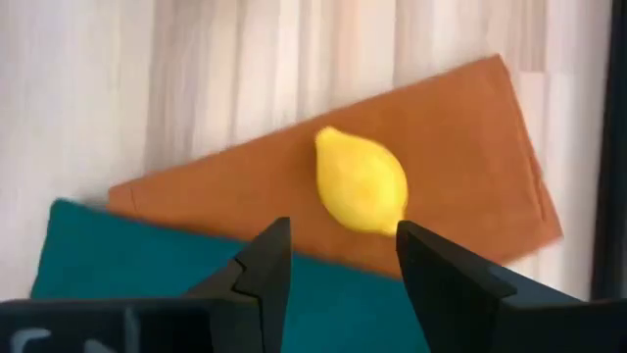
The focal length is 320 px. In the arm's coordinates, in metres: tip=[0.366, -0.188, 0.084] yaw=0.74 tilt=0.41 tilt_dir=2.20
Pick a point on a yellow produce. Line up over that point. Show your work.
Yellow produce: pixel (362, 181)
Where the gripper would land: (323, 218)
Offset right in the picture ≈ 0.018 m
Offset up in the picture ≈ 0.020 m
Picture right, in the arm's axes = (cos(yaw), sin(yaw)) = (cos(0.74), sin(0.74)) = (0.738, 0.674)
Picture up, in the arm's axes = (-sin(yaw), cos(yaw)) = (-0.674, 0.738)
Move = offset right × picture right + offset up × picture up = 0.018 × (0.738, 0.674) + 0.020 × (-0.674, 0.738) = (0.000, 0.027) m
New position = tip + move = (0.366, -0.188) + (0.000, 0.027) = (0.366, -0.161) m
Distance to move = √(0.000² + 0.027²) = 0.027 m
Already lined up (within 0.02 m)? 0.027 ≥ 0.02, so no
